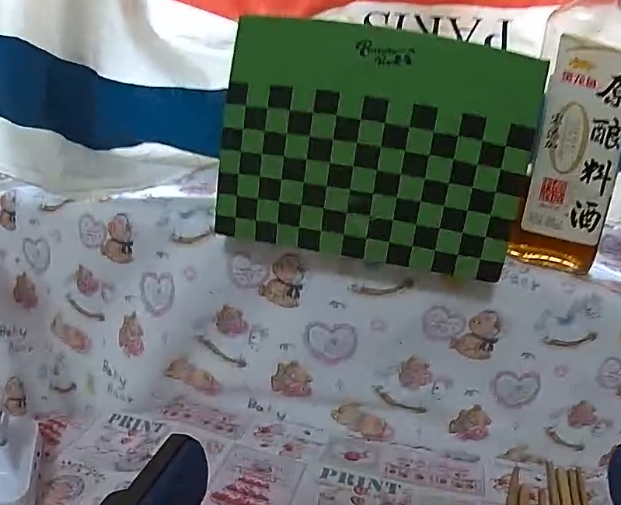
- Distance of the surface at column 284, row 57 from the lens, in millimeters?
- 249 mm
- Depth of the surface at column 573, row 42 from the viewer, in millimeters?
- 255 mm
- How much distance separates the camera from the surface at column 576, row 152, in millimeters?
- 273 mm
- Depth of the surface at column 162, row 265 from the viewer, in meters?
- 0.329 m
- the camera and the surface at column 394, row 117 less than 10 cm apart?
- No
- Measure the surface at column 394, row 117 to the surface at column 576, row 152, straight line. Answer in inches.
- 5.1 in
